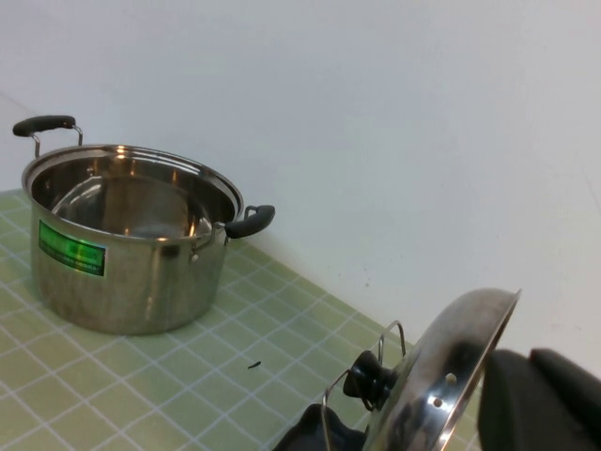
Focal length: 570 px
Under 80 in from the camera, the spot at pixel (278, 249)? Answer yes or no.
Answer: Yes
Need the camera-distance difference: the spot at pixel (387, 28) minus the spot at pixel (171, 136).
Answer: -9.4 in
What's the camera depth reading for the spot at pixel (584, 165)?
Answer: 22.2 in
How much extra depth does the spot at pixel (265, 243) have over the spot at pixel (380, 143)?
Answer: 5.7 in
